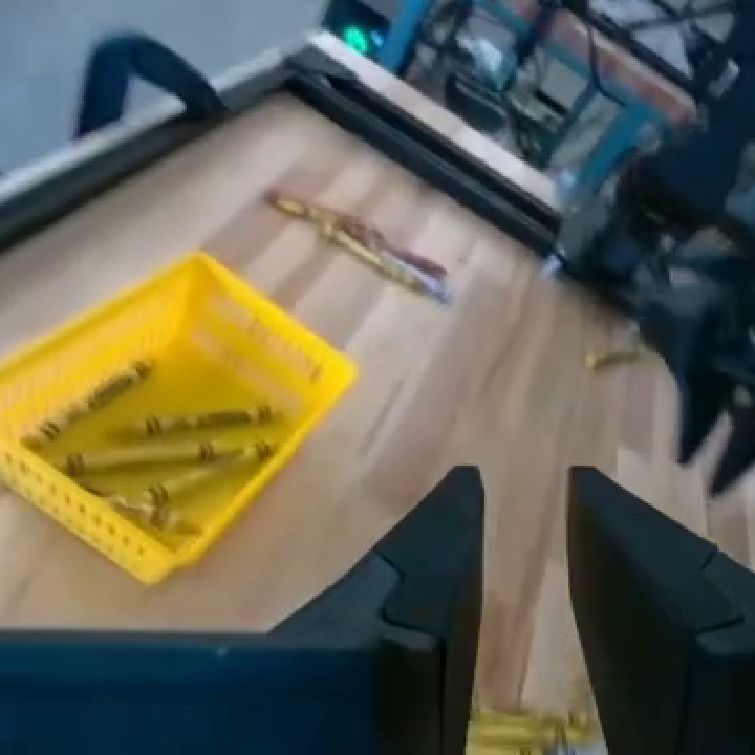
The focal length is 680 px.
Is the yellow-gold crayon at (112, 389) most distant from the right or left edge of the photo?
right

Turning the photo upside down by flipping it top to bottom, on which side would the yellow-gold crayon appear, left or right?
left

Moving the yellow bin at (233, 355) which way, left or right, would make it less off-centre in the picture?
right

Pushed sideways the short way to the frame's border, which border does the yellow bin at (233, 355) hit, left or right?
left

